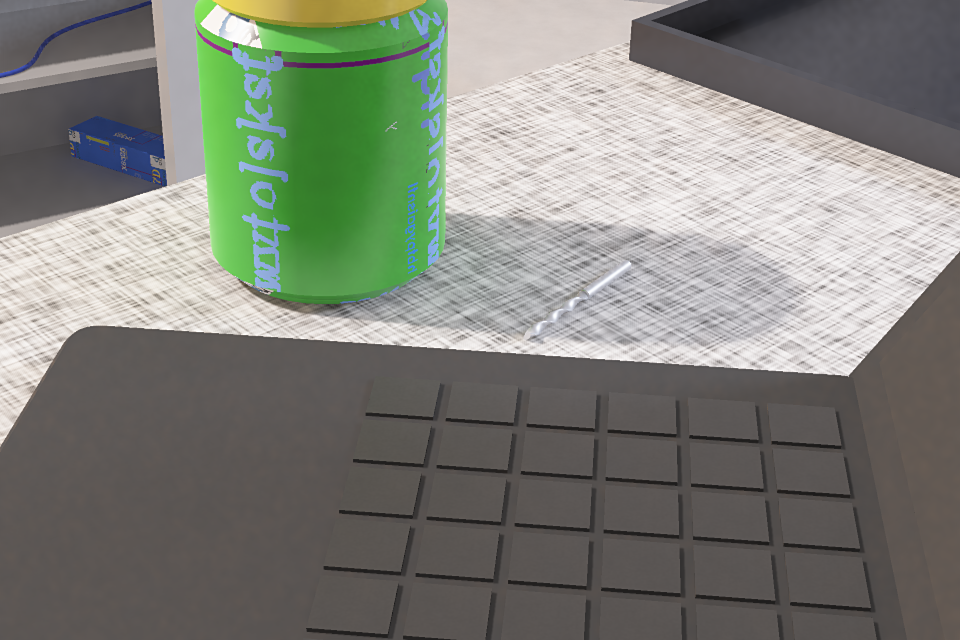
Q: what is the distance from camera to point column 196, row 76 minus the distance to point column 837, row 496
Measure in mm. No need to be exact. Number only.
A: 1184
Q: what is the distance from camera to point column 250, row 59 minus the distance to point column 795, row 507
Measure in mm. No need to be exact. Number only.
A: 59
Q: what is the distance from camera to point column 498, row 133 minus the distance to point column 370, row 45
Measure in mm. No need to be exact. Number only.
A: 145
